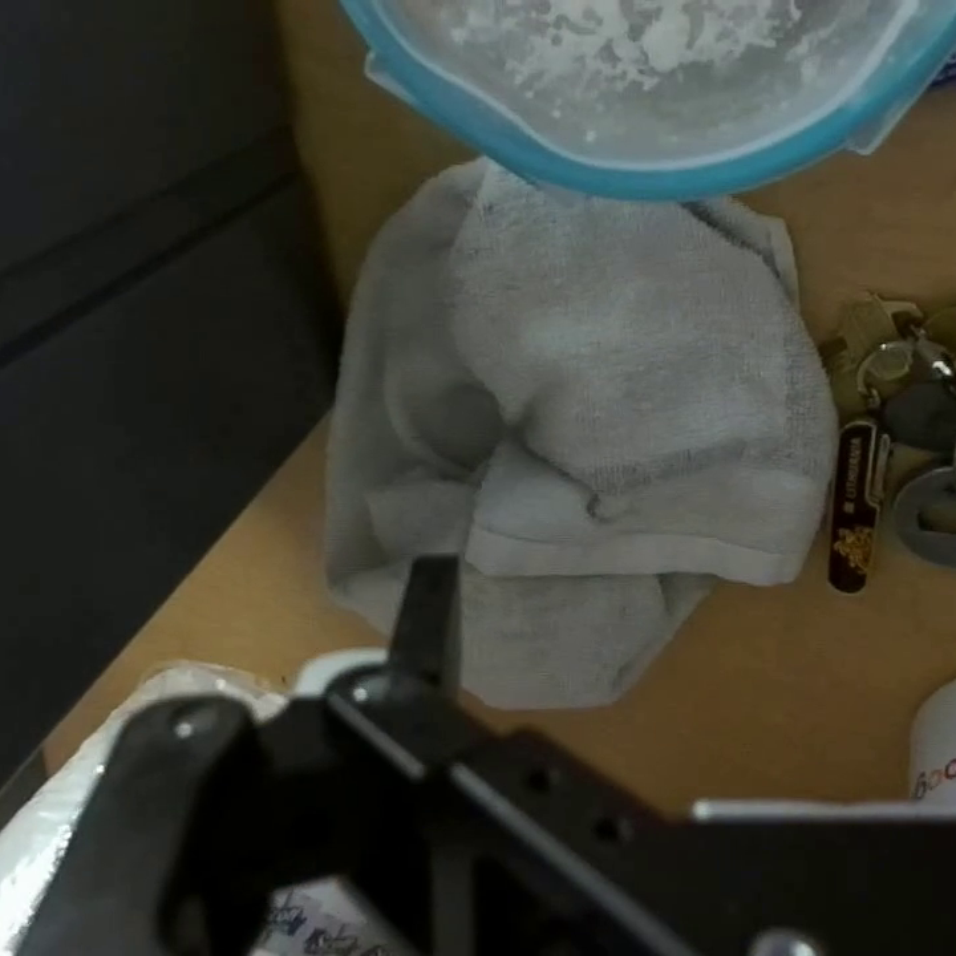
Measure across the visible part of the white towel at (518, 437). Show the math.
Real size ≈ 17.7 cm
Endpoints: (335, 408), (827, 488)
Size in pixels = √((827 − 335)² + (488 − 408)²) = 498 px
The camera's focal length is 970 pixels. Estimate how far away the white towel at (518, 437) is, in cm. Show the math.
Distance = focal length × real size ÷ size in pixels = 970 × 17.7 ÷ 498 = 34.5 cm
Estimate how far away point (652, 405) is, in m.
0.324
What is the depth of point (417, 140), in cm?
32.6
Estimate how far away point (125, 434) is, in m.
0.263
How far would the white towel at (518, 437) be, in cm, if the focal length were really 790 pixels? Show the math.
Distance = focal length × real size ÷ size in pixels = 790 × 17.7 ÷ 498 = 28.1 cm
